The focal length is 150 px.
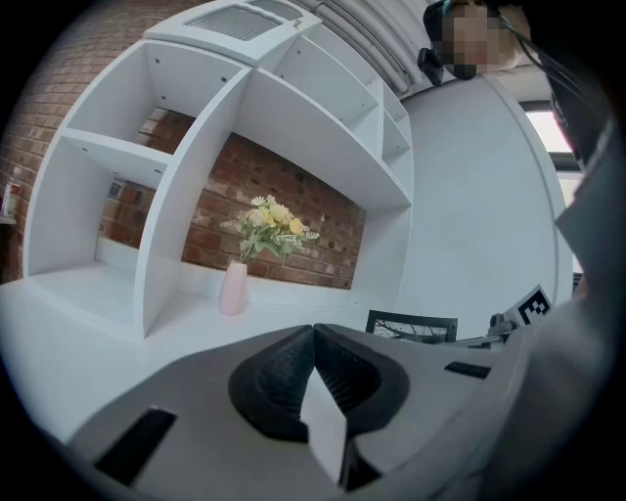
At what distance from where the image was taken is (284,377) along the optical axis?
0.07 meters

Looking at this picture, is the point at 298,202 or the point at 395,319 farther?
the point at 298,202

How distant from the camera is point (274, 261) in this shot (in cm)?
55.0

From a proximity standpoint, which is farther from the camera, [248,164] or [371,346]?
[248,164]

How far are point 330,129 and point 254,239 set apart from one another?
1.069ft

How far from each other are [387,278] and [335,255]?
0.27m

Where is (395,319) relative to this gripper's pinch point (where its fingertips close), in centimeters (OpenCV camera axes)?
(13.7, 7.0, 10.8)

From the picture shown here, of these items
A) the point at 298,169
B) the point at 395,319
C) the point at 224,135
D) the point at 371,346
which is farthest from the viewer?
the point at 298,169

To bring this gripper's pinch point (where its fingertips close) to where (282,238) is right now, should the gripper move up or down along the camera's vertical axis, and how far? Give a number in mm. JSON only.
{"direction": "up", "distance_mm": 76}

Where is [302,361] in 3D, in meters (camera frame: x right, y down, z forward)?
(-0.006, 0.076, 0.084)

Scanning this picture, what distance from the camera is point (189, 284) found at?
322 mm

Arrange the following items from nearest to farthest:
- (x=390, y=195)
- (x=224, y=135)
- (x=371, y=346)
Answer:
(x=371, y=346) → (x=224, y=135) → (x=390, y=195)

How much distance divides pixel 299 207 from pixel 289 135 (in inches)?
11.28

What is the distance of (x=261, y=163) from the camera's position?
0.49 meters

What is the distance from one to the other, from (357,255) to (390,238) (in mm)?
274

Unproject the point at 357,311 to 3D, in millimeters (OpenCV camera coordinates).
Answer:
(205, 284, 610)

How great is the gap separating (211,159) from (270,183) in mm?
247

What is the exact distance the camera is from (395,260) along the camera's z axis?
54.8 centimetres

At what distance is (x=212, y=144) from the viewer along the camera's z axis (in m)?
0.24

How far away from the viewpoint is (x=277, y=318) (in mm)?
357

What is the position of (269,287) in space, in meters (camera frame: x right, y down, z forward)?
(-0.134, 0.125, 0.452)

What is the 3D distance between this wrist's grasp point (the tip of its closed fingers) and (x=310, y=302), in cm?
46.3

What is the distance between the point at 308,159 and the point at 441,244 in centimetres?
69.5

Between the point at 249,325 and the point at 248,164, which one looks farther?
the point at 248,164

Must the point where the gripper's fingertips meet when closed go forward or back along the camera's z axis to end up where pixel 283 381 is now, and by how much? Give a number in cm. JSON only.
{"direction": "back", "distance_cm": 4.5}

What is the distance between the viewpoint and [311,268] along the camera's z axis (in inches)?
25.75

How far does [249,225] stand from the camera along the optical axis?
13.56 inches
